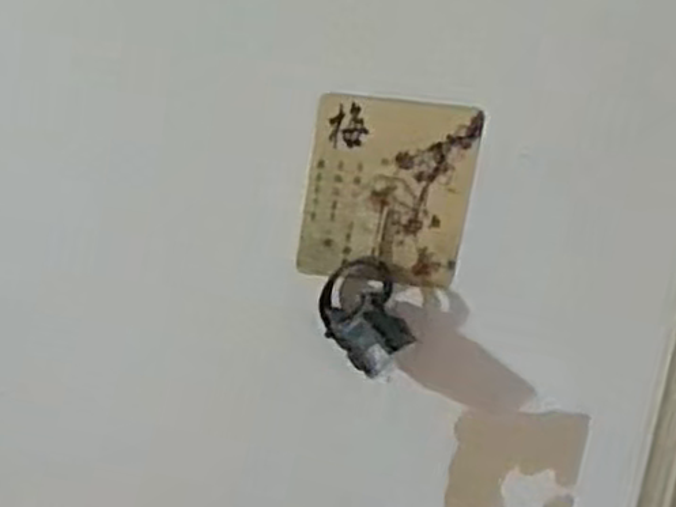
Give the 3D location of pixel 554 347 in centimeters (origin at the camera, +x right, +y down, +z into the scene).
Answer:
(11.0, 5.1, 52.1)

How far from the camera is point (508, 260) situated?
1.680 ft

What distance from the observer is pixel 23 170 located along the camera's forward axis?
0.460 meters

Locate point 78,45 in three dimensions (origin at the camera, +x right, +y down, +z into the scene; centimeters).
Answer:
(-13.6, -10.9, 46.6)

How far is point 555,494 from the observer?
0.487m

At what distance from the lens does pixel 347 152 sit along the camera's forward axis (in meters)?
0.432

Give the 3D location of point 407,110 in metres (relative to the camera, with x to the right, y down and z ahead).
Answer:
(0.028, -0.064, 0.432)

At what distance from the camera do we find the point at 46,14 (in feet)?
1.478

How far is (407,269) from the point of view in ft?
1.473

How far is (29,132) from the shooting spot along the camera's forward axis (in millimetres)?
459

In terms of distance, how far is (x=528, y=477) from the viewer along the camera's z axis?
0.483m

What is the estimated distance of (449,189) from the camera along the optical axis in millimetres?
444
